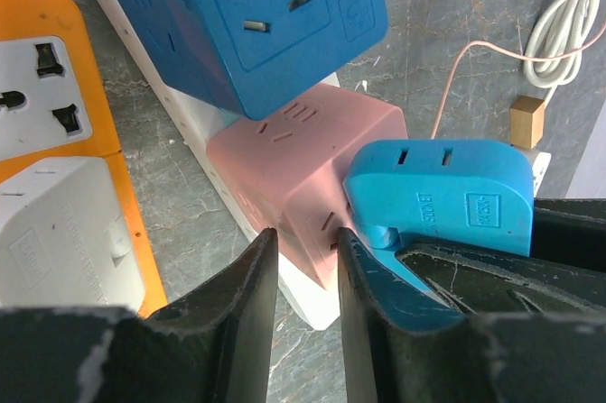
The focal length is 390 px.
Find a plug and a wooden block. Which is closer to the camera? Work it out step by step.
Plug: at (438, 188), depth ≈ 11.1 cm
Wooden block: at (526, 112), depth ≈ 39.9 cm
Depths: 11.1 < 39.9
Answer: plug
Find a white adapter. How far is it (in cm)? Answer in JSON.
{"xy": [32, 249], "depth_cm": 9.9}
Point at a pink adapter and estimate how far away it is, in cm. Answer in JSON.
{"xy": [281, 157], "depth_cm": 13.7}
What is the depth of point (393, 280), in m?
0.094
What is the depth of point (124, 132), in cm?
17.0
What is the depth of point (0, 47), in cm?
11.1
